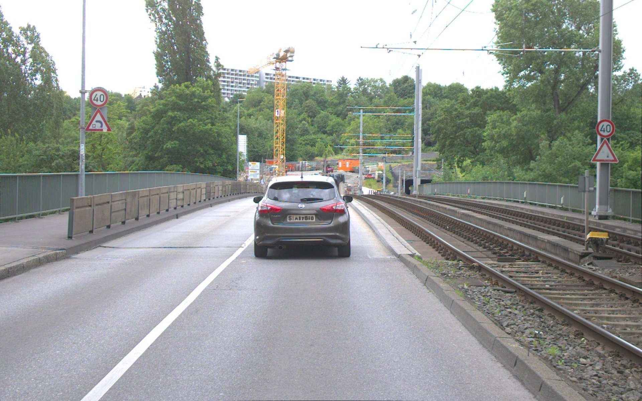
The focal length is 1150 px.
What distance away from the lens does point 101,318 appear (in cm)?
1222

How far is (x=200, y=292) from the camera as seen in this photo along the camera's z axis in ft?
48.5

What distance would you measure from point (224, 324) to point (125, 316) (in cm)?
130

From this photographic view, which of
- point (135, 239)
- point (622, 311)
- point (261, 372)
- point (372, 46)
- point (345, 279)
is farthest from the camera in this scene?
point (372, 46)

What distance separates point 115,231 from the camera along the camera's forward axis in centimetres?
2562

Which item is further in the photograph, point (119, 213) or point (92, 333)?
point (119, 213)

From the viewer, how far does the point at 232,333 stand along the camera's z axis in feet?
36.9

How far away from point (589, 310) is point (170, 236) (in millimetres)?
14395

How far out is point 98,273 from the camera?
1750cm

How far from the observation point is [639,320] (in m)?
13.2

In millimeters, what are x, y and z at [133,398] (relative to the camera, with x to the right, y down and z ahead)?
(-1272, 1381, 7880)

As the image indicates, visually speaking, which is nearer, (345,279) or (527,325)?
(527,325)

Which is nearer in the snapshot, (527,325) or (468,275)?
(527,325)

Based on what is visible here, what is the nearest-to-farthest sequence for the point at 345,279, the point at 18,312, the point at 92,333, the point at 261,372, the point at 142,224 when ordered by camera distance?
1. the point at 261,372
2. the point at 92,333
3. the point at 18,312
4. the point at 345,279
5. the point at 142,224

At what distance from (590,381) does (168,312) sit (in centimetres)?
549

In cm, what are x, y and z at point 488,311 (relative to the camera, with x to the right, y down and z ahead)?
(182, 123, 1233)

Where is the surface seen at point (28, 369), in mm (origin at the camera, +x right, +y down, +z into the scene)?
(-2320, 1377, 9166)

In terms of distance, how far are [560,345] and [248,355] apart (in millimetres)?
3034

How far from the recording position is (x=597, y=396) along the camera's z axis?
319 inches

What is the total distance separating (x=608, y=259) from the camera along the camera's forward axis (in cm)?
2009

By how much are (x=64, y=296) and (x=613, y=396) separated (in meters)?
8.26

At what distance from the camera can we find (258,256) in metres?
21.1

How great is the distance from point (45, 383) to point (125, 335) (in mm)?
2519
